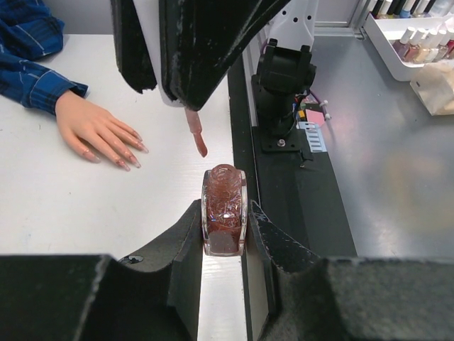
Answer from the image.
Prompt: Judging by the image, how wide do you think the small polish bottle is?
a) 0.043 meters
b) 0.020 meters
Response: b) 0.020 meters

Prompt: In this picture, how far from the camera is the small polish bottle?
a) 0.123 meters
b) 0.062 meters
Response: a) 0.123 meters

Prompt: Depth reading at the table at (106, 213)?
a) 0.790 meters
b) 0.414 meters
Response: b) 0.414 meters

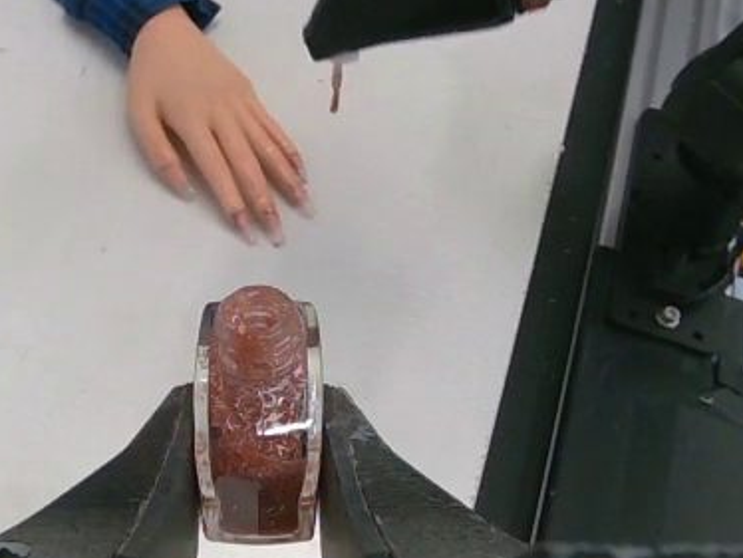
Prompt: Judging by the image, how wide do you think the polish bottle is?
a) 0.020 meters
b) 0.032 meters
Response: a) 0.020 meters

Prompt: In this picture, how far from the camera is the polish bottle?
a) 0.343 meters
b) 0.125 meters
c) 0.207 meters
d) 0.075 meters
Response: b) 0.125 meters

